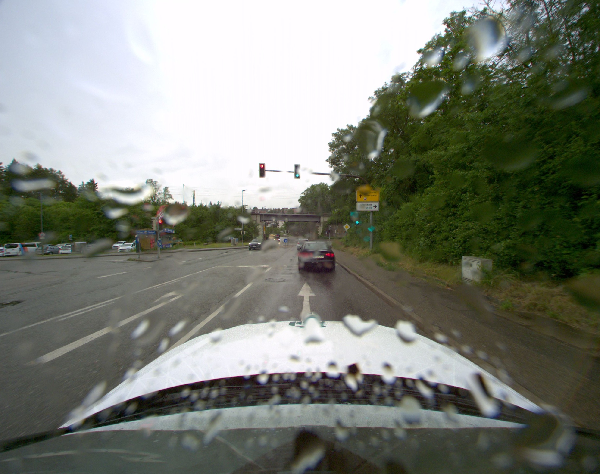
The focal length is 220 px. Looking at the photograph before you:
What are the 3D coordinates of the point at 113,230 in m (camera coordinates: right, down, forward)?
(-40.73, -1.14, 47.97)

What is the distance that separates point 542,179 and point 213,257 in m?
19.9

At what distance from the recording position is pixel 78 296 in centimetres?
630

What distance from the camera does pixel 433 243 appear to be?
9626 millimetres

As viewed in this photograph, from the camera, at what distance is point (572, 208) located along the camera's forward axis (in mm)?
4749

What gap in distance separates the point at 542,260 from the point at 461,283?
1.75 metres

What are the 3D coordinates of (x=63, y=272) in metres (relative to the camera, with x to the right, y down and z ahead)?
(-12.47, 1.89, 11.63)

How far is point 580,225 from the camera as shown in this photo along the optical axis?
4.26m

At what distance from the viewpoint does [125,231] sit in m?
47.4

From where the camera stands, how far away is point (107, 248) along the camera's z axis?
43.5 metres

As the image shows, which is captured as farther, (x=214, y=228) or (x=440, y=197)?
(x=214, y=228)

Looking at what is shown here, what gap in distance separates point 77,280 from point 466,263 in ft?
46.1

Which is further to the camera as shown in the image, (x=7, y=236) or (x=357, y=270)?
(x=7, y=236)

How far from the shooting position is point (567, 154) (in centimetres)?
456

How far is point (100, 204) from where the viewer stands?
182 feet

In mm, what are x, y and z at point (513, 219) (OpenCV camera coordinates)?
(5269, -410, 5665)

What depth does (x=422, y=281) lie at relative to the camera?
727 cm

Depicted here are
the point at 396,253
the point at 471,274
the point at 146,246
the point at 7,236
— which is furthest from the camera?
the point at 7,236

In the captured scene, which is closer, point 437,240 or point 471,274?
point 471,274

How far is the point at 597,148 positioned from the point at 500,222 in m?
2.19

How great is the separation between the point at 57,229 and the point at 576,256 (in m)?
72.9

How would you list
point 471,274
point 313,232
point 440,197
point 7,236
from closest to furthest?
point 471,274 → point 440,197 → point 7,236 → point 313,232

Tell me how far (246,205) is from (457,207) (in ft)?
205
